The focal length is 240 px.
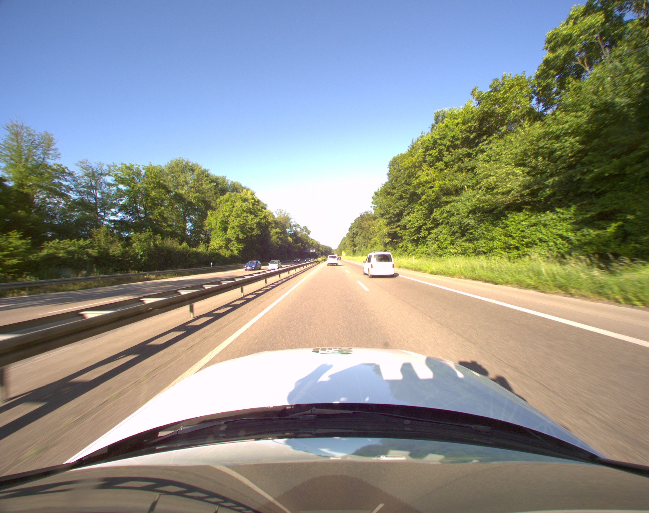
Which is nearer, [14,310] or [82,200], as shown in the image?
[14,310]

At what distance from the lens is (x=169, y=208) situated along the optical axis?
5718cm

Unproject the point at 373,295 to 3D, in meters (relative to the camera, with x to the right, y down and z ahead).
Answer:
(1.73, 1.56, 9.51)

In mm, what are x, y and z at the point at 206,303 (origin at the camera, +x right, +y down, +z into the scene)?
(-5014, 1944, 9950)

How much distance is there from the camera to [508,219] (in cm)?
1503

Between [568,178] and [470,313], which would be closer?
[470,313]

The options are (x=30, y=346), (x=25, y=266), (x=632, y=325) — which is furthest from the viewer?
(x=25, y=266)

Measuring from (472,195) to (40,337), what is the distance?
23.5 metres

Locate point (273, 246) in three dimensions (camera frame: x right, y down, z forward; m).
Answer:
(-16.39, -2.64, 71.86)

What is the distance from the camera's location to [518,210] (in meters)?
14.9

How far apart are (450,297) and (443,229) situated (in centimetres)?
1877

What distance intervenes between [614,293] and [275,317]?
9.82 metres

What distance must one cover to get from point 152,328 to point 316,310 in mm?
4254

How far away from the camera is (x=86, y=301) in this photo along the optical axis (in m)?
11.2

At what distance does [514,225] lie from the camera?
14.7 m

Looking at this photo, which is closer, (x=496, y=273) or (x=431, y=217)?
(x=496, y=273)

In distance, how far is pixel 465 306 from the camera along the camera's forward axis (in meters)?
7.21

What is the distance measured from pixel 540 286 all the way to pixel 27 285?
2601 centimetres

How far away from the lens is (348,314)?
6.60m

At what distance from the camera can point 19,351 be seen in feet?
9.44

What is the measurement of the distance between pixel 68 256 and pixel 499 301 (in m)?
26.4

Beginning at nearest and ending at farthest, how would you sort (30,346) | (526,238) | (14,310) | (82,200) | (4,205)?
(30,346), (14,310), (526,238), (4,205), (82,200)

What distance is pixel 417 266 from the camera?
2336cm
